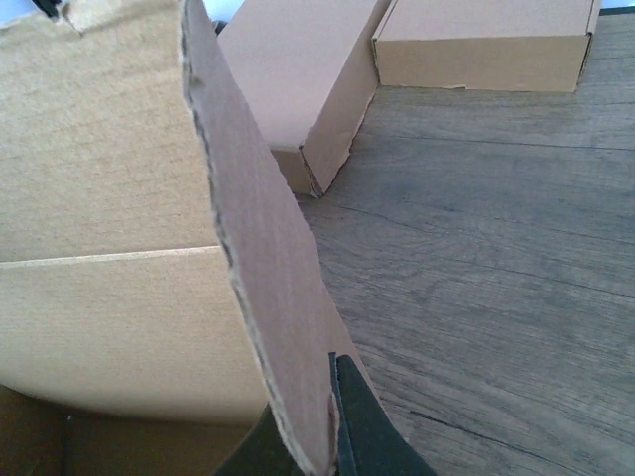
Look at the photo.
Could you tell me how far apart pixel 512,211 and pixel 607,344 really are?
109 millimetres
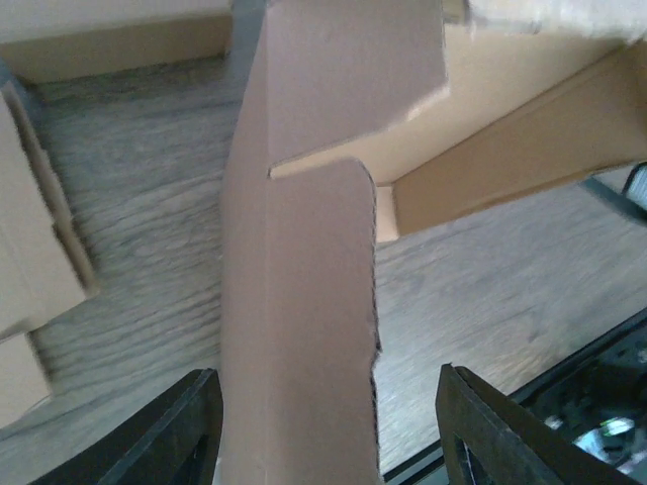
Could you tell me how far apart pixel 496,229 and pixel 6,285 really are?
491 millimetres
